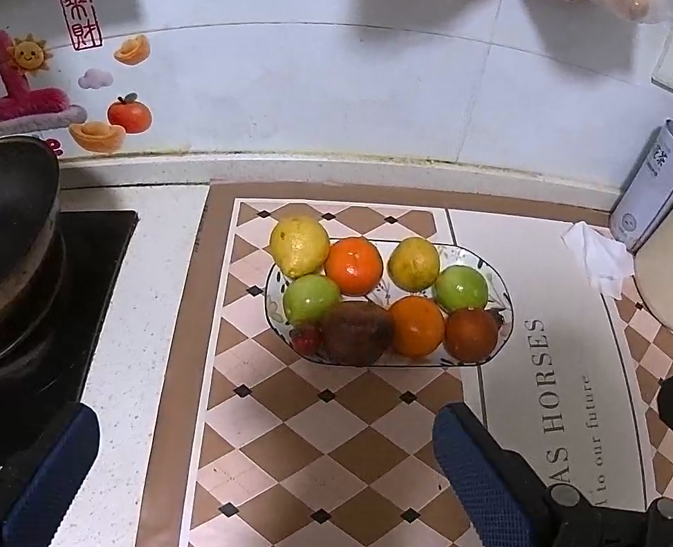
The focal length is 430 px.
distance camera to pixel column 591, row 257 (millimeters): 537
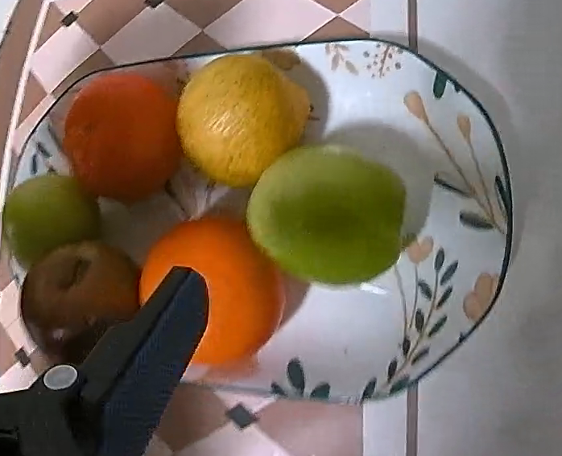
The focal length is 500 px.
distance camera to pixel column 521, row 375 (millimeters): 193
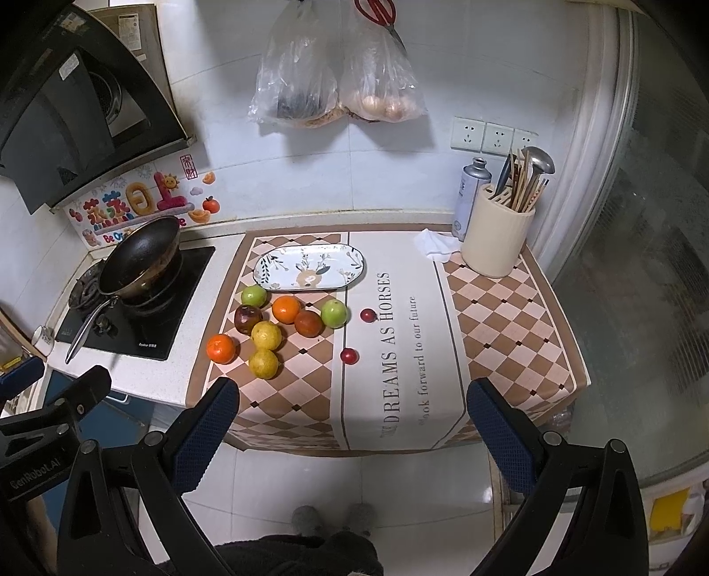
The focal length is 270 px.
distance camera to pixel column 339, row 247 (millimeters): 698
